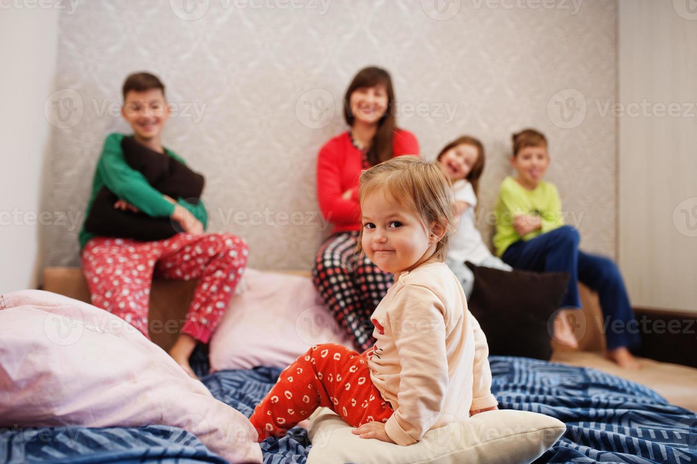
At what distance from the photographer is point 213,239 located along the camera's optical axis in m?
1.79

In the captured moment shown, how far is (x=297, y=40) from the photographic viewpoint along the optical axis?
86.7 inches

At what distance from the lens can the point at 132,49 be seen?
2049 millimetres

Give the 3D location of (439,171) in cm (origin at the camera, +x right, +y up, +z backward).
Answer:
(17, 11, -95)

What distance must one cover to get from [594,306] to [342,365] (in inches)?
63.4

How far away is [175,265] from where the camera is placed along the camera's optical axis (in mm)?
1805

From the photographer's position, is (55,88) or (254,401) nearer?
(254,401)

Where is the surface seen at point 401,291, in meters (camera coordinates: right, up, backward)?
(0.09, -0.10, -0.89)

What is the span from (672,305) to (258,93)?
2002 mm

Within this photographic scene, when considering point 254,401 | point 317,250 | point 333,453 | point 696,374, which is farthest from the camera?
point 317,250

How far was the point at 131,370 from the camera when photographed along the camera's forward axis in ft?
2.82

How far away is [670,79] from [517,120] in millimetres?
640

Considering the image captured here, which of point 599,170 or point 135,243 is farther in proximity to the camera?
point 599,170

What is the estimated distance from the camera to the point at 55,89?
1.96m

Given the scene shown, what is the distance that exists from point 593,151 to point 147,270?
2.12m

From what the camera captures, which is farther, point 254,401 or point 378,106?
point 378,106

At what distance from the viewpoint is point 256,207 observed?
2.17 metres

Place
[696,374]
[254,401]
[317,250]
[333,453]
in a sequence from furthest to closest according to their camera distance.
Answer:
[317,250] → [696,374] → [254,401] → [333,453]

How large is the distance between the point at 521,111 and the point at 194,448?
2.17 metres

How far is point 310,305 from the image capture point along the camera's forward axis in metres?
1.92

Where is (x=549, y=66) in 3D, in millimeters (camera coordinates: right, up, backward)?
(967, 800, -2461)

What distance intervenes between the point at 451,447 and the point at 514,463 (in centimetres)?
11

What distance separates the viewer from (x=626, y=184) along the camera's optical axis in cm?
249
